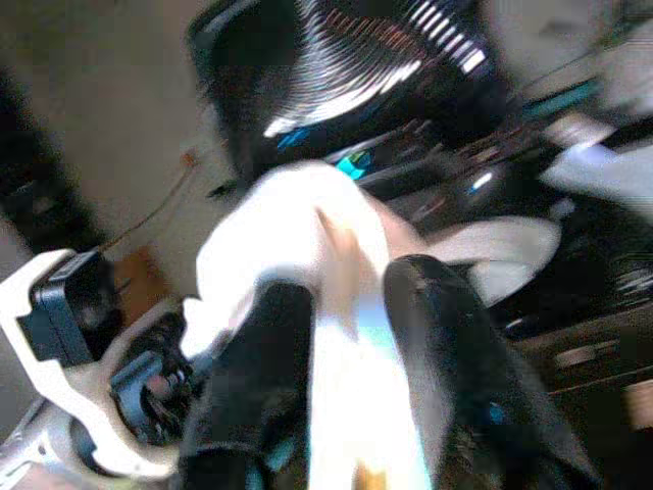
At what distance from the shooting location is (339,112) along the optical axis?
27.13 inches

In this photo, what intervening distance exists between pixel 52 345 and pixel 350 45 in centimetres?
63.0

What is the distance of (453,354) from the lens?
0.064m

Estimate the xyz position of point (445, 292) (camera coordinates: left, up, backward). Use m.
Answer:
(-0.023, -0.010, -0.078)

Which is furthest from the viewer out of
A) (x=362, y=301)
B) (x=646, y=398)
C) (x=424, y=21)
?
(x=424, y=21)

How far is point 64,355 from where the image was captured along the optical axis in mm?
167

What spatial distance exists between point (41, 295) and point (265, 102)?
1.995ft

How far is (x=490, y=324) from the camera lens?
7.1cm

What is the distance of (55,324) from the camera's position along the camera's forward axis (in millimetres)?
163

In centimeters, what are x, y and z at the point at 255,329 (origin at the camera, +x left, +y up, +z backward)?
(1.2, -1.5, -7.0)

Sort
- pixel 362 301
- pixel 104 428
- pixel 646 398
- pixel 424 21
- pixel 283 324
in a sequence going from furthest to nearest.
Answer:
1. pixel 424 21
2. pixel 646 398
3. pixel 104 428
4. pixel 362 301
5. pixel 283 324

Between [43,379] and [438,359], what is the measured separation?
171mm

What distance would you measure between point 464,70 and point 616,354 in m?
0.488

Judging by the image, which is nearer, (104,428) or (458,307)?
(458,307)

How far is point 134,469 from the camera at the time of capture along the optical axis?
0.187 metres

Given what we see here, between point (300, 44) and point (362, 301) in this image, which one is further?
point (300, 44)

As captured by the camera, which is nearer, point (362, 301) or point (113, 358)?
point (362, 301)

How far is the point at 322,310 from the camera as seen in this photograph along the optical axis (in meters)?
0.100

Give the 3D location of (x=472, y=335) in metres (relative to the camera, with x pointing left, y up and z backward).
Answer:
(-0.024, -0.015, -0.067)

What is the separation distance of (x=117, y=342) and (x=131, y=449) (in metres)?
0.047

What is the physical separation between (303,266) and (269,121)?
0.662 m

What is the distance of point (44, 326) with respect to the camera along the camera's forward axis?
6.41 inches

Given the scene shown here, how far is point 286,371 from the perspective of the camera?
63 millimetres
